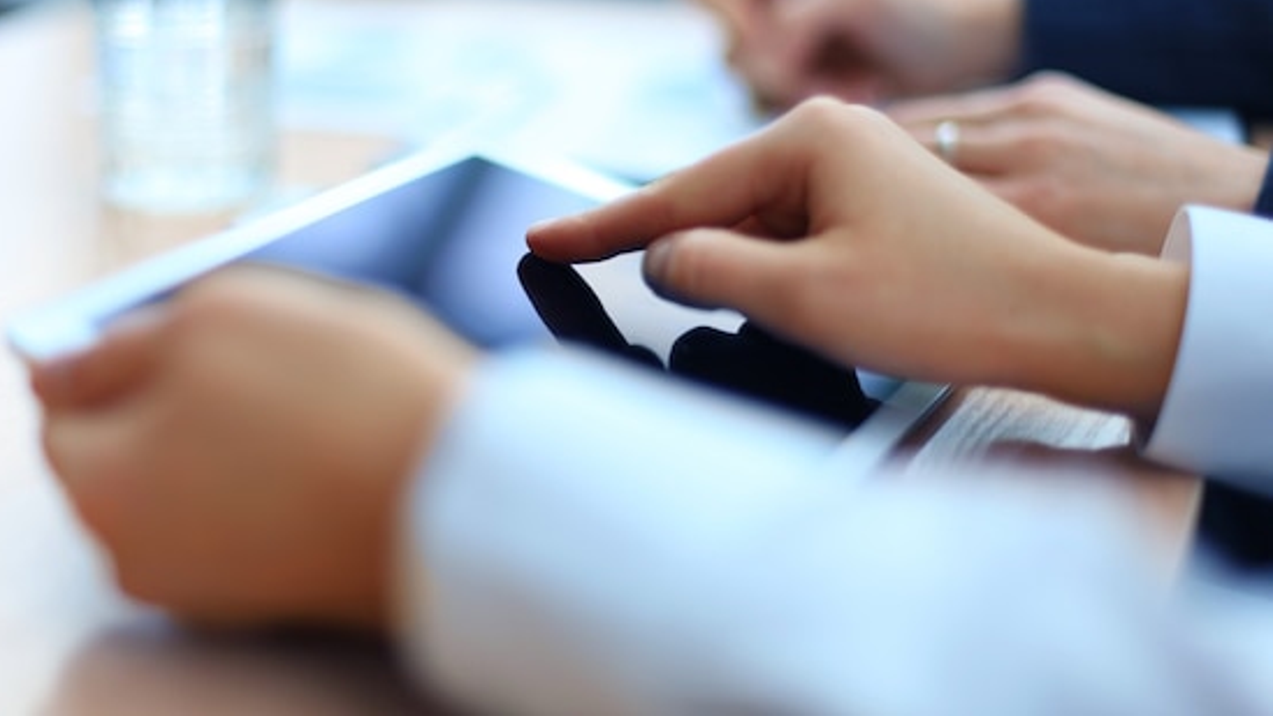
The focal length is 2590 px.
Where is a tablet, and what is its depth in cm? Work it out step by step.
Pixel: (502, 288)
Endpoints: (22, 316), (940, 392)
Size in pixels = sqrt((940 - 22)**2 + (392 - 316)**2) = 921 px
Actual size ~ 22.8 cm
Depth = focal length * actual size / size in pixels = 2590 * 22.8 / 921 = 64.1 cm
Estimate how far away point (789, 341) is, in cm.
61.9
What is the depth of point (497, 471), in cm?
51.0
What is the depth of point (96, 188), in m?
0.85
